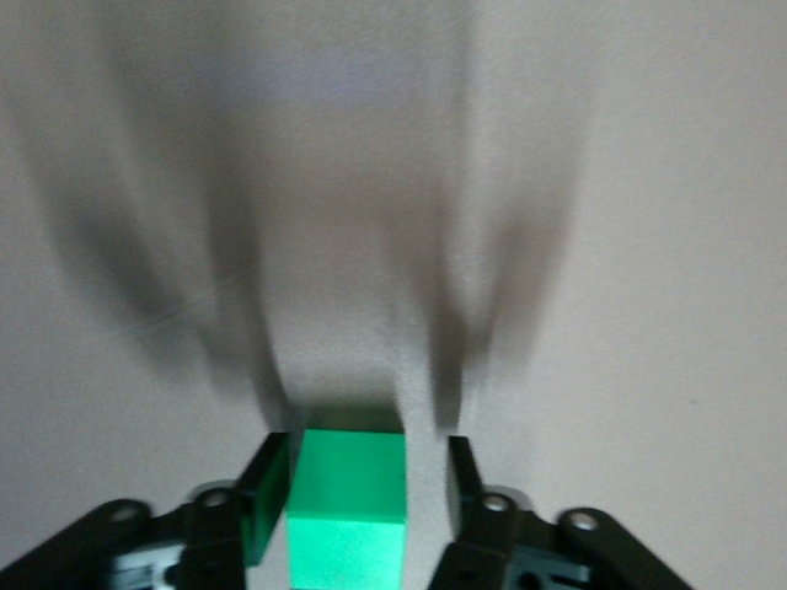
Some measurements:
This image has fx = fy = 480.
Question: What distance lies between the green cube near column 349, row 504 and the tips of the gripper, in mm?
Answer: 31 mm

